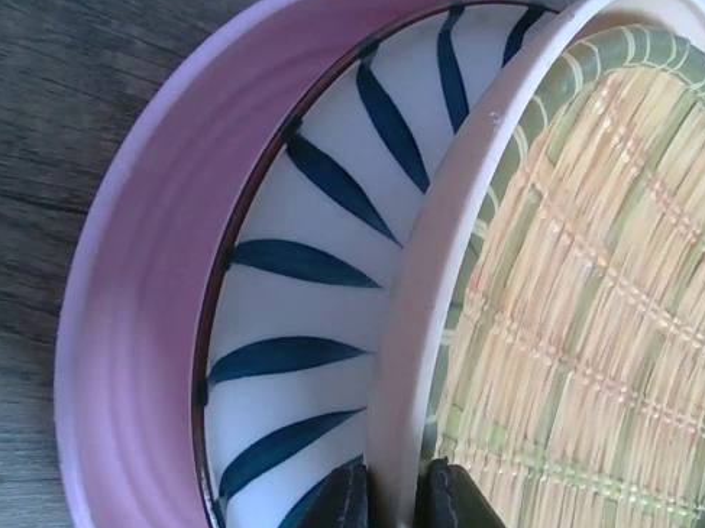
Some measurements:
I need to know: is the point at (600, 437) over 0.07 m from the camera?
Yep

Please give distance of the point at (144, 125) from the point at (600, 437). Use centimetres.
Roughly 13.9 cm

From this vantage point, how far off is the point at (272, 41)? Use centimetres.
Roughly 12.3 cm

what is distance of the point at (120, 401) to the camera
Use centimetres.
Roughly 11.5 cm

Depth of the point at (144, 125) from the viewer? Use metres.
Roughly 0.107 m

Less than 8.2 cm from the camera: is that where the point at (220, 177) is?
Nope

